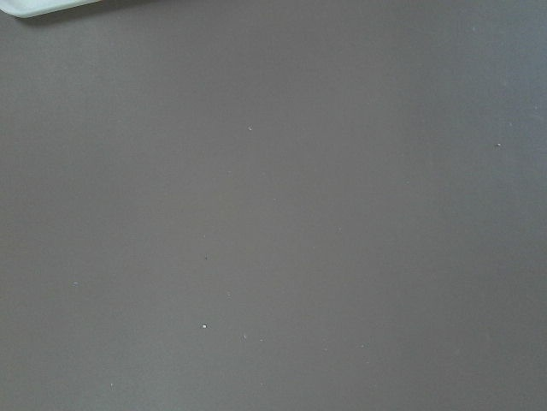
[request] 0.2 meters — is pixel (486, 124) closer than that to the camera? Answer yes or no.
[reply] no
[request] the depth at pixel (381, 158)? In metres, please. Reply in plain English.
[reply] I'd say 0.341 meters.
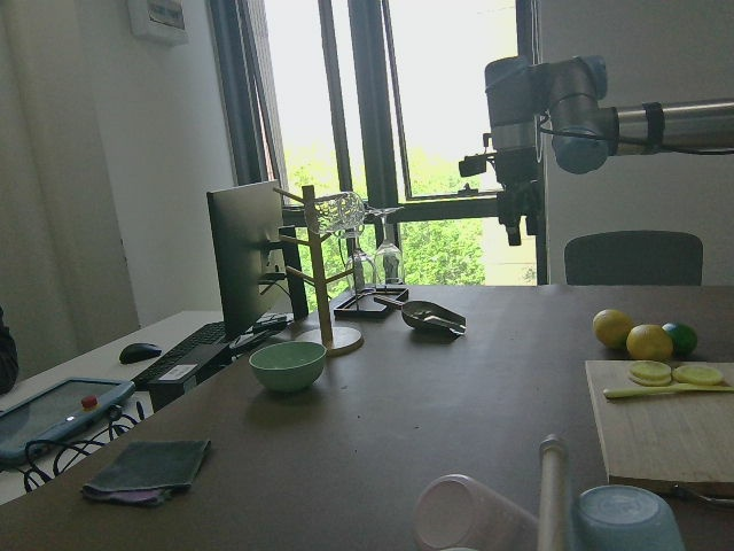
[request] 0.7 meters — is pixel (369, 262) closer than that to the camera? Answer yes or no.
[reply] no
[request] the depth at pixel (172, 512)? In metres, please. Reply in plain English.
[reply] I'd say 0.621 meters.
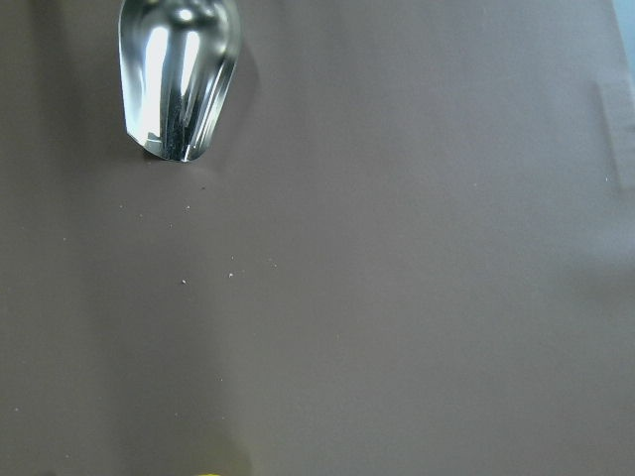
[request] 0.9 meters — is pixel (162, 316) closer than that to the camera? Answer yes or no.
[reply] yes
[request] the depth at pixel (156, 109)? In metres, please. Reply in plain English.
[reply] I'd say 0.371 meters.
